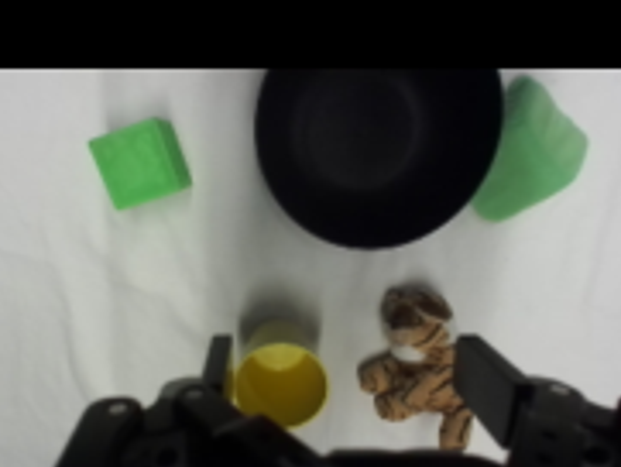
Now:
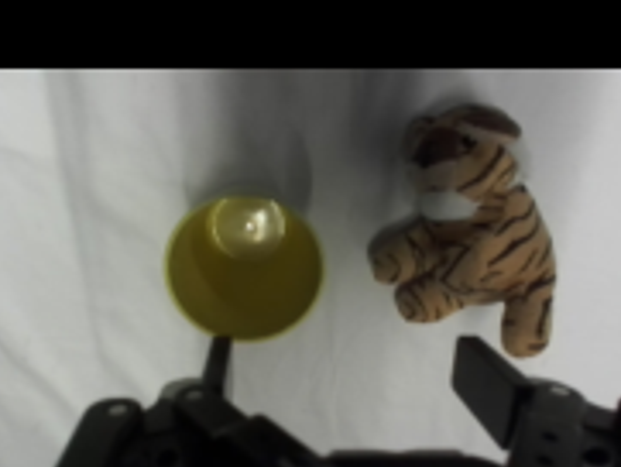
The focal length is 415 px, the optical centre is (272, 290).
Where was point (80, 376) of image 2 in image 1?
hidden
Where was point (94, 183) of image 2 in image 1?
[180, 310]
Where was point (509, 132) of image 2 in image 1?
[444, 316]
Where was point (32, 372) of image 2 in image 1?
hidden
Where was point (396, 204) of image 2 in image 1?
[377, 340]
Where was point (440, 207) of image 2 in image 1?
[402, 353]
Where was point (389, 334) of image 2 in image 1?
[368, 426]
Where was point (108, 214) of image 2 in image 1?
[185, 330]
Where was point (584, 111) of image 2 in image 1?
[497, 295]
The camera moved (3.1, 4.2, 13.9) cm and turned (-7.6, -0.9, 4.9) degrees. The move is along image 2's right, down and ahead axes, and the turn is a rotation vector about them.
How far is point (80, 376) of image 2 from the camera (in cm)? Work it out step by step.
Match in image 1: hidden, so can't triangulate
Depth ≈ 32.5 cm
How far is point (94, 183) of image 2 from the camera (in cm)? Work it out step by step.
Match in image 1: (180, 310)
Lens distortion: small
Without the rotation = (180, 310) rotated by (7.6, 0.9, -4.9) degrees = (186, 262)
Disparity in x = 186 - 94 = 92 px
Pixels from centre = 186 - 272 = -86 px
Depth = (focal length * move right - pixels from centre * move ahead) / disparity = (415 * 3.1 - (-86) * 13.9) / 92 = (1286.5 - (-1195.4)) / 92 = 2481.9 / 92 = 27.0 cm
